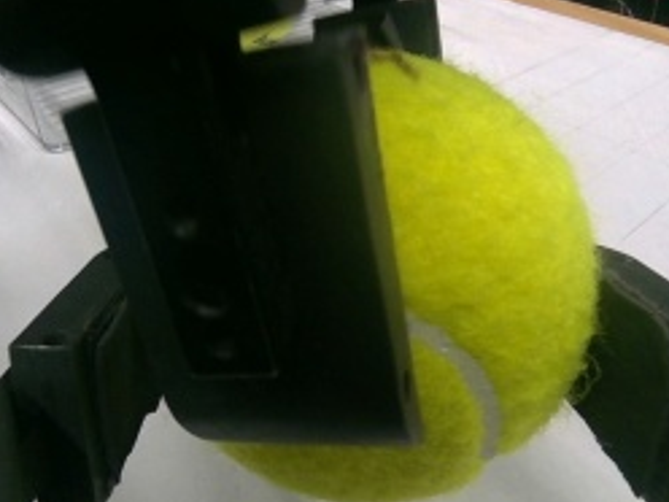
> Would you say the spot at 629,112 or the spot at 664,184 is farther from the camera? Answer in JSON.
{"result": "spot at 629,112"}
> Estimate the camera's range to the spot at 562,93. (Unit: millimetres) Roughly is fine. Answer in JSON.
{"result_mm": 338}
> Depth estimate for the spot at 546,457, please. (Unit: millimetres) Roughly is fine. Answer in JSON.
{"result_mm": 160}
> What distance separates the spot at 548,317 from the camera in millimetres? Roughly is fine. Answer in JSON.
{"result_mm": 63}
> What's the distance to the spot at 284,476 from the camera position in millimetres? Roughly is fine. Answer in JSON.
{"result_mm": 74}
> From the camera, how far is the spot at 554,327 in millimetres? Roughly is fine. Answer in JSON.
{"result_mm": 64}
